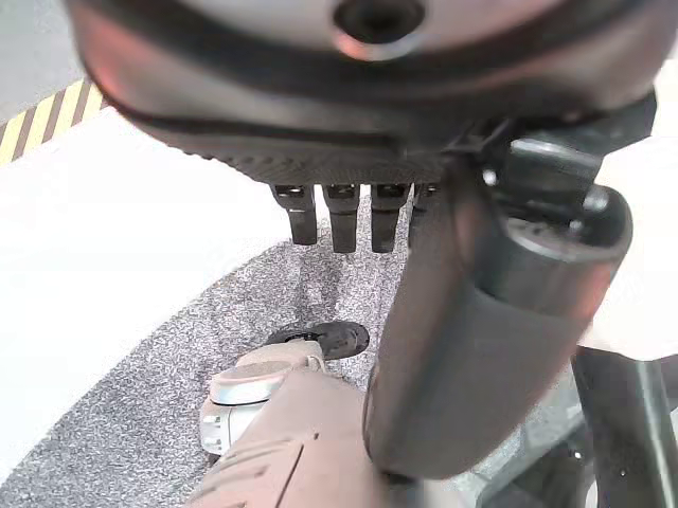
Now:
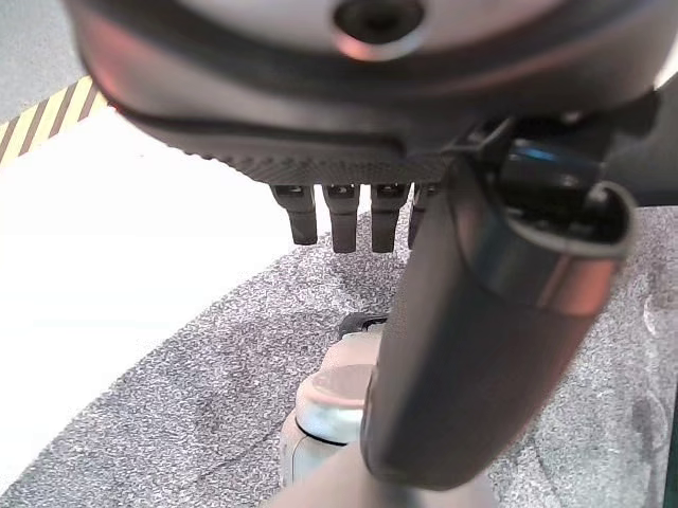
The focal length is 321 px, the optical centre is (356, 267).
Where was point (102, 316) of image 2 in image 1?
[28, 365]
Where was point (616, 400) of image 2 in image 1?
hidden
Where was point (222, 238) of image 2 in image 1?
[145, 278]
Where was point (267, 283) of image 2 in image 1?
[194, 314]
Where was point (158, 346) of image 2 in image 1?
[90, 386]
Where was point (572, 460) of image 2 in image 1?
hidden
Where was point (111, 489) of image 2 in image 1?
out of view
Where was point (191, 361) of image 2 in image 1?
[125, 396]
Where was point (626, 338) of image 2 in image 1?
hidden
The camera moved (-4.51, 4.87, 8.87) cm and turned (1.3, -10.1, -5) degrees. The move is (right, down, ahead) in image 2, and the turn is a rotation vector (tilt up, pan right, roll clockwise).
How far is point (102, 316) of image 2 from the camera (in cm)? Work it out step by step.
In image 1: (28, 365)
Lens distortion: small
Corrected for the turn = (28, 365) rotated by (-1.3, 10.1, 5) degrees = (119, 336)
Parallax in y = 336 − 316 = 20 px
Pixels from centre = 336 − 267 = 69 px
Depth = (focal length × move down − pixels from centre × move ahead) ÷ parallax = (321 × 4.87 − 69 × 8.87) ÷ 20 = (1563.27 − 612.03) ÷ 20 = 951.24 ÷ 20 = 47.6 cm
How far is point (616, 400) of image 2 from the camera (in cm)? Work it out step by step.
In image 1: hidden, so can't triangulate
Estimated depth ≈ 48.7 cm
